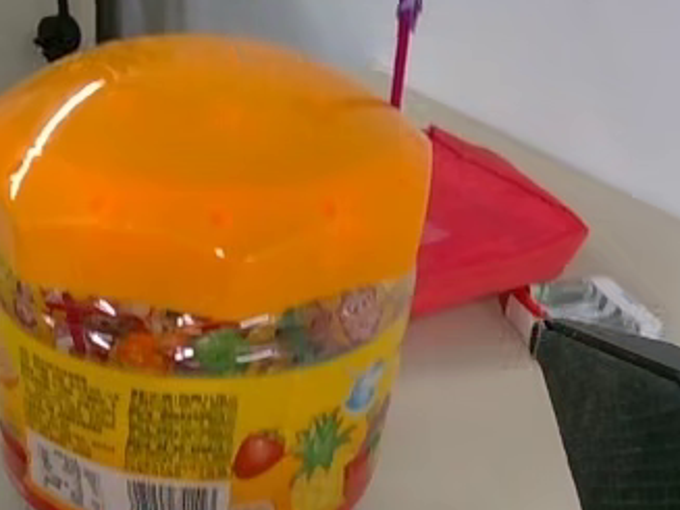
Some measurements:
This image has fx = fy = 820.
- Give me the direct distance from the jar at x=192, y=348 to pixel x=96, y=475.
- 6.1 centimetres
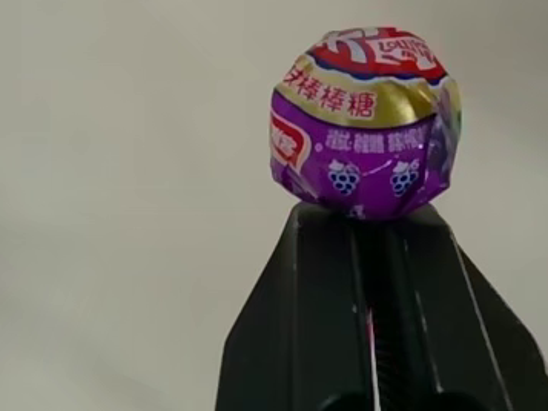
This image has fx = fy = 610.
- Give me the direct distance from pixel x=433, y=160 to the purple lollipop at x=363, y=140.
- 1.0 centimetres
